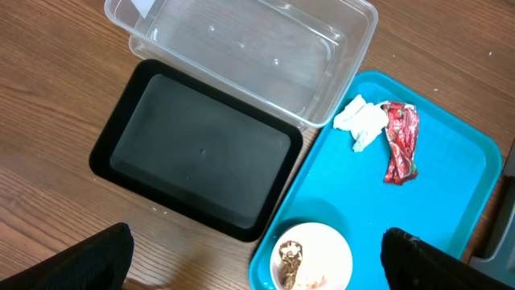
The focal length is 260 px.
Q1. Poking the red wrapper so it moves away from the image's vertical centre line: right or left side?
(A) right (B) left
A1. B

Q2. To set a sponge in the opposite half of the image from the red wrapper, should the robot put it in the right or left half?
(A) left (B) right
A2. A

